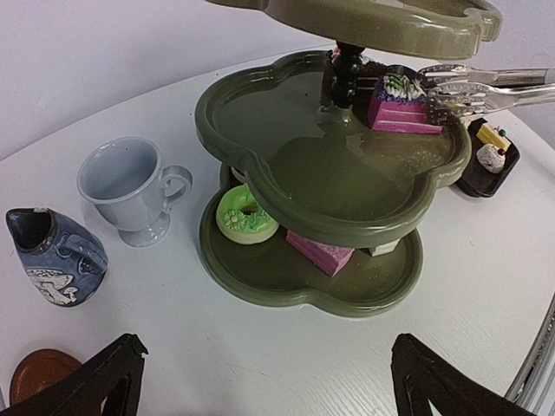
If I poke the white cup on its left side, will it slide toward the centre of the photo? yes
Where would you grab the white cup, its right or left side, to pull it out toward the nearest side edge of the image? left
